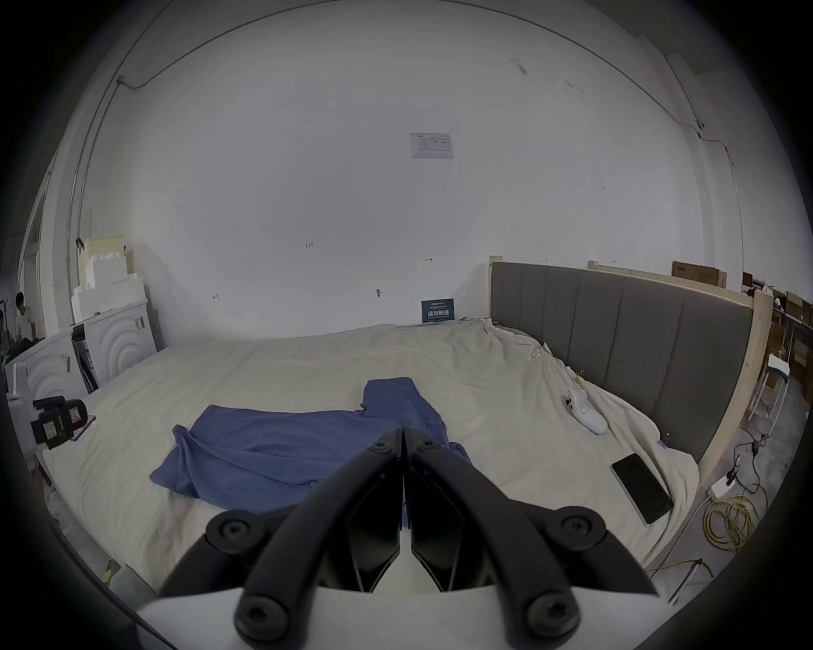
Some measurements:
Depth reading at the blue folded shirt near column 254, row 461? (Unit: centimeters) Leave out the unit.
35.2
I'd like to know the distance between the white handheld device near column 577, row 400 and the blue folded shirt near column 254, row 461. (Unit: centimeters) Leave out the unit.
66.6
